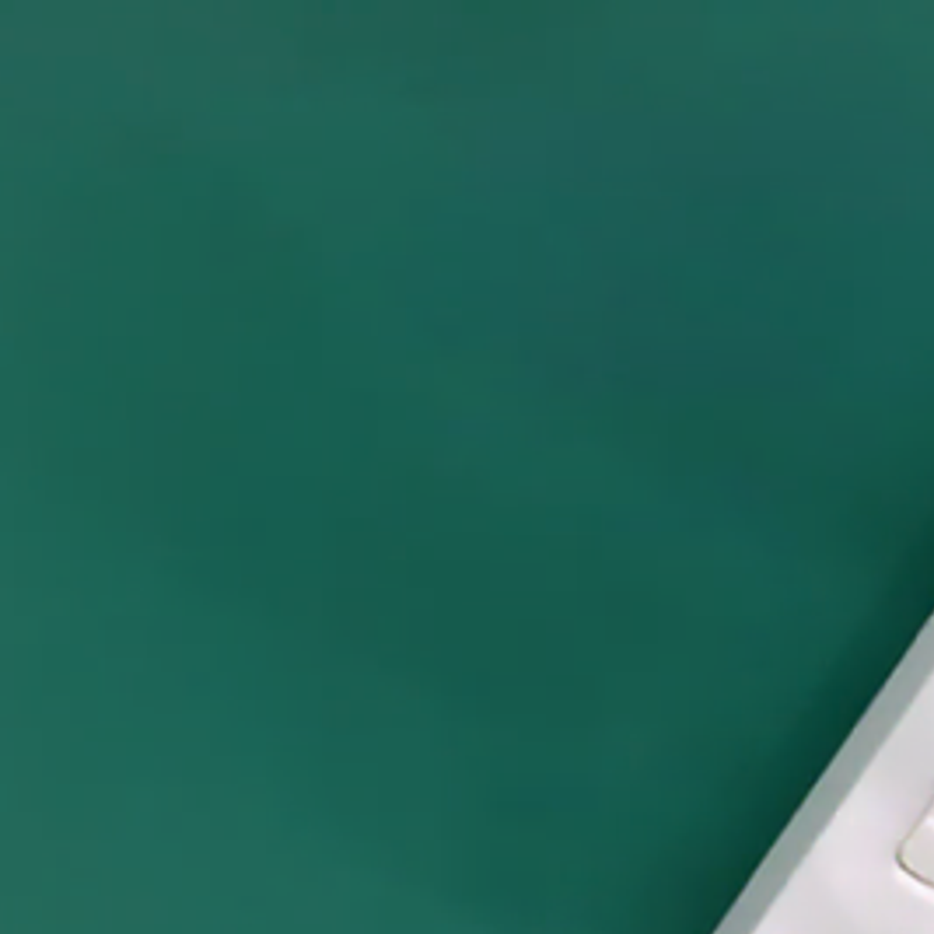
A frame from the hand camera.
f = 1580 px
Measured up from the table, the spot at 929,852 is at 2.6 centimetres.
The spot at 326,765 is 0.0 centimetres above the table.
